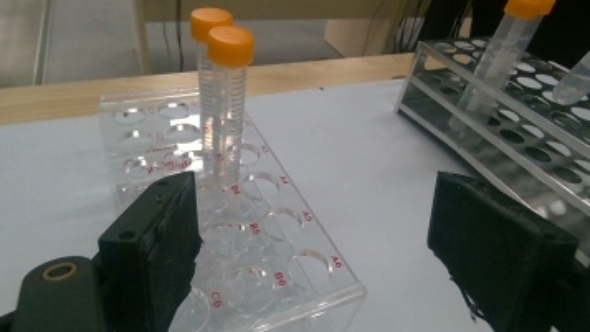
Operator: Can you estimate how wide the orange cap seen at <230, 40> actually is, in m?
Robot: Around 0.019 meters.
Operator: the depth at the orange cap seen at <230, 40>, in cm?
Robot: Around 15.6 centimeters.
